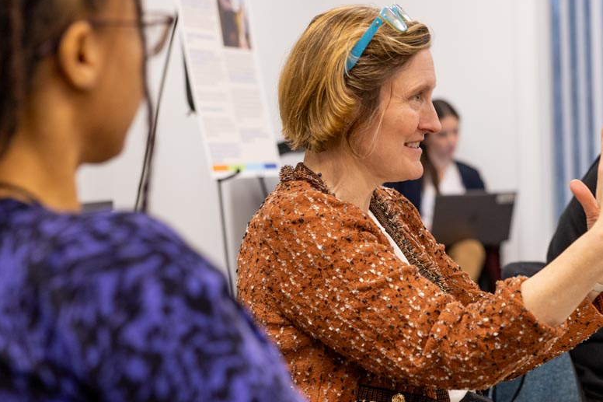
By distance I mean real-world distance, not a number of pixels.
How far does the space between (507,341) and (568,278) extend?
0.39 feet

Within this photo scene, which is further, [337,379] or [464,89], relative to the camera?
[464,89]

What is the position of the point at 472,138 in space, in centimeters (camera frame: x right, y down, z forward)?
(97, -35, 616)

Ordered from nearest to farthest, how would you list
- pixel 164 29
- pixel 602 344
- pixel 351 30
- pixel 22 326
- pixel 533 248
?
pixel 22 326
pixel 164 29
pixel 351 30
pixel 602 344
pixel 533 248

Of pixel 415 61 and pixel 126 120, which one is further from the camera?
pixel 415 61

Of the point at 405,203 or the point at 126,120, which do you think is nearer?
the point at 126,120

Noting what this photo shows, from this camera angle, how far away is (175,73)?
4.56 meters

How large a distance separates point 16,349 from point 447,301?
2.89 feet

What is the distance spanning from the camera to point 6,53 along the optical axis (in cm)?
81

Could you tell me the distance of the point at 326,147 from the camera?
1814 millimetres

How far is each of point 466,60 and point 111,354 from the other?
556cm

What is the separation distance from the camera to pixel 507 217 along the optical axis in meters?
5.37

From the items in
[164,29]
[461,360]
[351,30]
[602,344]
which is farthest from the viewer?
[602,344]

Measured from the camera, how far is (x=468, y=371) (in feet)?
4.90

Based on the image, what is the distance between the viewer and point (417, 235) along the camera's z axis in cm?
198

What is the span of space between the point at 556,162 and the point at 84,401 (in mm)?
5737

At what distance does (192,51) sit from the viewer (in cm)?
427

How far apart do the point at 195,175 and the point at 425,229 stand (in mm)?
2895

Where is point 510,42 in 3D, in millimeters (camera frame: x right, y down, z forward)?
(1165, -884, 6063)

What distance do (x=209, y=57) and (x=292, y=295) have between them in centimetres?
291

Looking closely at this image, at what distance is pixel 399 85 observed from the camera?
1816mm

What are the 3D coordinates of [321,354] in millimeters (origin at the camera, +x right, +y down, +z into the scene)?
(30, 229, 1633)

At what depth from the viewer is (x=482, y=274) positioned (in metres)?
5.47
